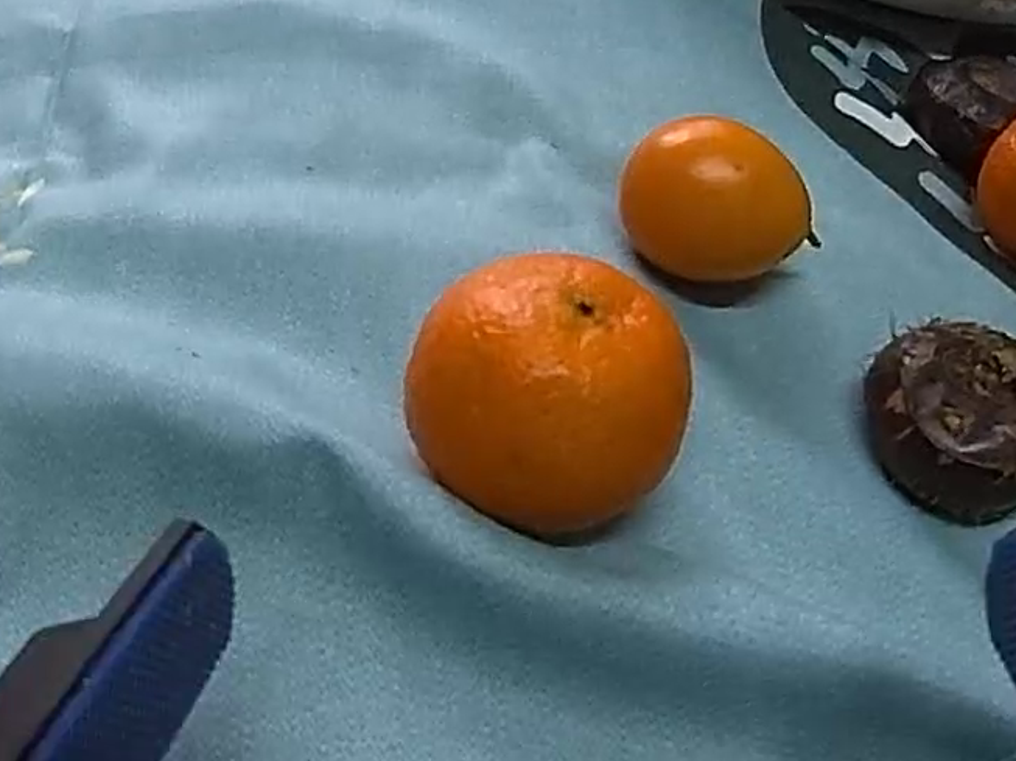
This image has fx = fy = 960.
If this camera image were flipped horizontally once, which side of the large orange at (548, 375) would the dark brown fruit at (973, 425) be on: right or left?
1: right 2: left
2
Working leftmost-first in the camera view, which should be grasped before the other, the large orange at (548, 375) or the dark brown fruit at (973, 425)?
1: the large orange 2: the dark brown fruit
1
